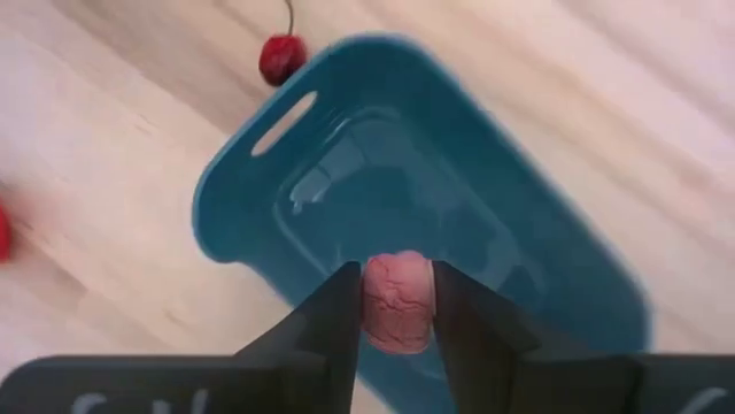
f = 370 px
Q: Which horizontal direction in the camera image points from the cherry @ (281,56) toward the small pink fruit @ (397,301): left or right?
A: right
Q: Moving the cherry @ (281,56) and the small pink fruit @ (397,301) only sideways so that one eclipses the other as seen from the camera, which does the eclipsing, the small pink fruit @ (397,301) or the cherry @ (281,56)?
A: the small pink fruit
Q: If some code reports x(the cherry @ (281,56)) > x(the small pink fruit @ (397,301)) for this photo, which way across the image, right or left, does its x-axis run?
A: left
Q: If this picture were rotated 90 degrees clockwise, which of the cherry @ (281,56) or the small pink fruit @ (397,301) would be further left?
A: the small pink fruit
